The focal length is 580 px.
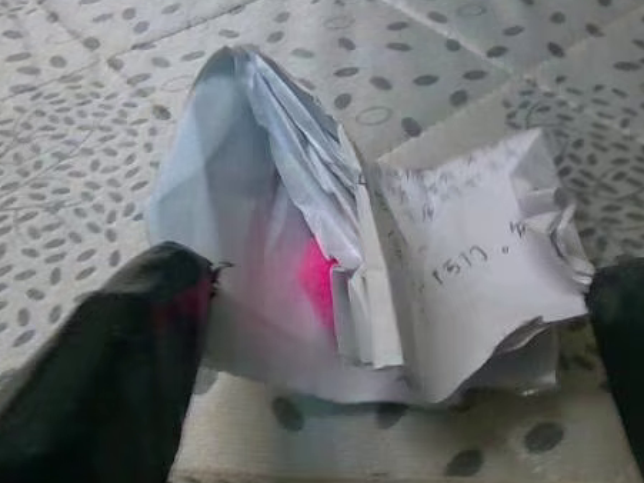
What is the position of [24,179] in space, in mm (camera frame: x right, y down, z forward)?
(-86, -18, 174)

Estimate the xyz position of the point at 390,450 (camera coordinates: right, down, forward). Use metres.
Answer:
(0.014, 0.042, 0.115)

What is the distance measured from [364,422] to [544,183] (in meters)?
0.063

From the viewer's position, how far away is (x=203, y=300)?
98 millimetres

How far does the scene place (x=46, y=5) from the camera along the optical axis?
0.237 meters

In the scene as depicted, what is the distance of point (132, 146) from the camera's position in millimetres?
181

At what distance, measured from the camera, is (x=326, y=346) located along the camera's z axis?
0.370 feet

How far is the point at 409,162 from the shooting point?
17.1 centimetres

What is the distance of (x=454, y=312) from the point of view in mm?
107

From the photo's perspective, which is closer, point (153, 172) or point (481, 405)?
point (481, 405)

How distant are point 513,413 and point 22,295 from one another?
0.390ft

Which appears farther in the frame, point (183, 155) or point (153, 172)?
point (153, 172)

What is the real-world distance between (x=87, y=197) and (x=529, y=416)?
128 millimetres

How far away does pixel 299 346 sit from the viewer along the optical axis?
11.2cm

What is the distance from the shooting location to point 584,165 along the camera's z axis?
0.166 metres

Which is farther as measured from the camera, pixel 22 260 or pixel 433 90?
pixel 433 90

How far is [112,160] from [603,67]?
16.4cm

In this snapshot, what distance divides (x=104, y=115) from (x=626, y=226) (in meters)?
0.159

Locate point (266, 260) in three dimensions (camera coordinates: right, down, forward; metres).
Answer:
(-0.011, 0.004, 0.113)

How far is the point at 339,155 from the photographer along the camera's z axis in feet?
0.368

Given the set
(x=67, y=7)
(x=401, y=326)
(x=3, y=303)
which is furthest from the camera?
(x=67, y=7)

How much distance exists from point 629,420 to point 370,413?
0.166 ft

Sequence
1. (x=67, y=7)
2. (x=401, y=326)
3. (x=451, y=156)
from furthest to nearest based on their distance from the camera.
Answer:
(x=67, y=7) → (x=451, y=156) → (x=401, y=326)
